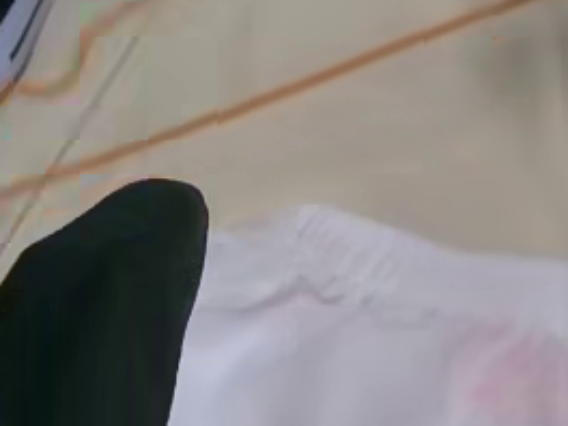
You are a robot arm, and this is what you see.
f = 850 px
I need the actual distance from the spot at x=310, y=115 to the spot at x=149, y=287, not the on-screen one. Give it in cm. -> 31.5 centimeters
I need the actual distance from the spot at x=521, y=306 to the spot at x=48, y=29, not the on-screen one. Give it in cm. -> 40.1 centimeters
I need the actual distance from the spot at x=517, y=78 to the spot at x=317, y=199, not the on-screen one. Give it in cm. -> 10.7 centimeters
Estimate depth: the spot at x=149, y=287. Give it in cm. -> 8.7 centimeters
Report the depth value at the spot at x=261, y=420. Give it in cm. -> 25.3 centimeters
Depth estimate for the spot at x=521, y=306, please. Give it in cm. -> 25.7 centimeters
